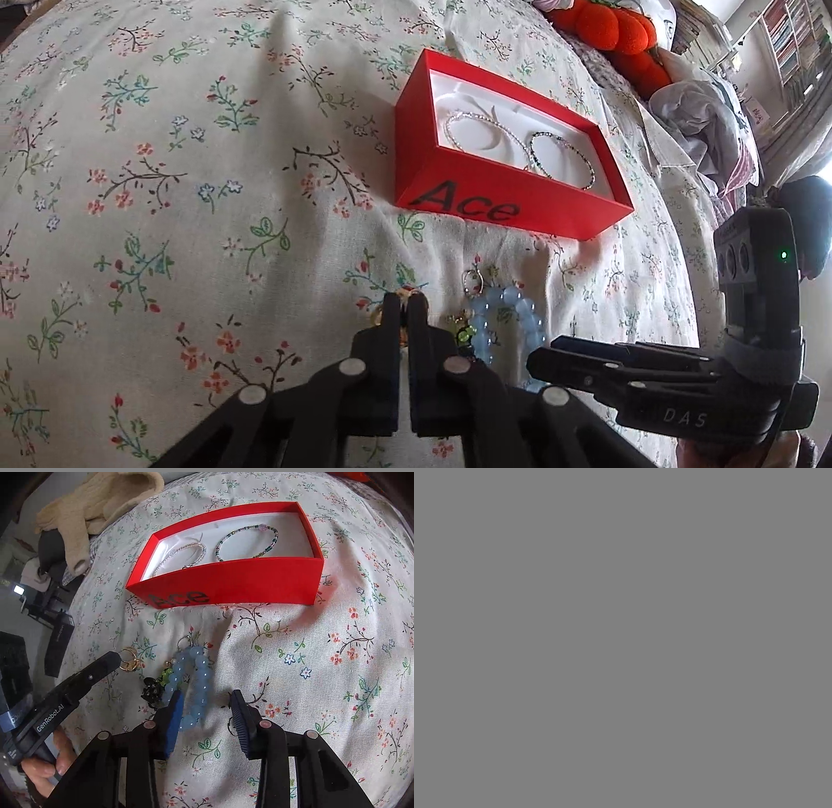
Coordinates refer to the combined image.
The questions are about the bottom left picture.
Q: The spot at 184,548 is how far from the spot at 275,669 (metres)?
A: 0.159 metres
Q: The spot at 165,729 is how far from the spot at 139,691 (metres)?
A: 0.110 metres
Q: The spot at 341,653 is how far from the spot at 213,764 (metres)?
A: 0.142 metres
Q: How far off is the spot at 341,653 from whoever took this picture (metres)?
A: 0.098 metres
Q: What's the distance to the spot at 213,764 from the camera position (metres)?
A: 0.112 metres
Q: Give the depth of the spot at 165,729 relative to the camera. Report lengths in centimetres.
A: 7.8 centimetres
